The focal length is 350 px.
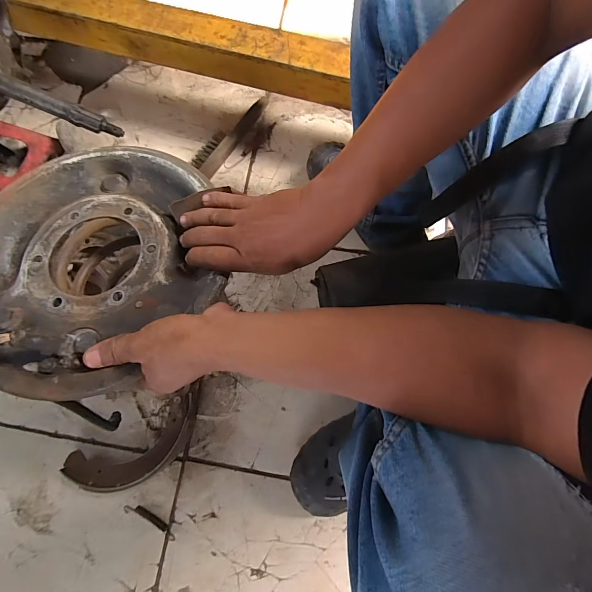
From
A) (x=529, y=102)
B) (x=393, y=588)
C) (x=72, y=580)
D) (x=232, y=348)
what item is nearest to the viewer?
(x=393, y=588)

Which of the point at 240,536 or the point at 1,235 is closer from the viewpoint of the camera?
the point at 1,235

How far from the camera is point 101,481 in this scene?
0.573 metres

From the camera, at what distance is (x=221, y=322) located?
11.15 inches

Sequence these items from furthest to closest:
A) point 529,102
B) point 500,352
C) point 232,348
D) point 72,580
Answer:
1. point 72,580
2. point 529,102
3. point 232,348
4. point 500,352

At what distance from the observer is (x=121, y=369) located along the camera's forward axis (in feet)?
0.996

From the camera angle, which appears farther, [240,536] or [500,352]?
[240,536]

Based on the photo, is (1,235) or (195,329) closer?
(195,329)

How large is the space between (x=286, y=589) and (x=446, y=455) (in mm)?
507

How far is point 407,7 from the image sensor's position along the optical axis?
31.0 centimetres

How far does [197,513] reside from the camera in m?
0.591

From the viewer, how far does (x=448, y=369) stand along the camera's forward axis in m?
0.231

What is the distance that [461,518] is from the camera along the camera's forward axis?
182 millimetres

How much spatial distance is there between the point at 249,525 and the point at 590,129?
2.212ft

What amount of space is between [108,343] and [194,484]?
39.9 centimetres

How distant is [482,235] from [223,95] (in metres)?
0.650

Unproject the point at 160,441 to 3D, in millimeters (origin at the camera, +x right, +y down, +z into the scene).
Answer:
(-221, 234, 591)

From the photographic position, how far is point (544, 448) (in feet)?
0.672

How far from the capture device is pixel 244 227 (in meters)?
0.322

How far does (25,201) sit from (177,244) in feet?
0.586

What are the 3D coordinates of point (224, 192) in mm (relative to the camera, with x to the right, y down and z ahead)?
(-74, -110, 358)

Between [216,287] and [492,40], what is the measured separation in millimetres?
289

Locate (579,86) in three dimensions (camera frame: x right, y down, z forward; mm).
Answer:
(270, -201, 312)
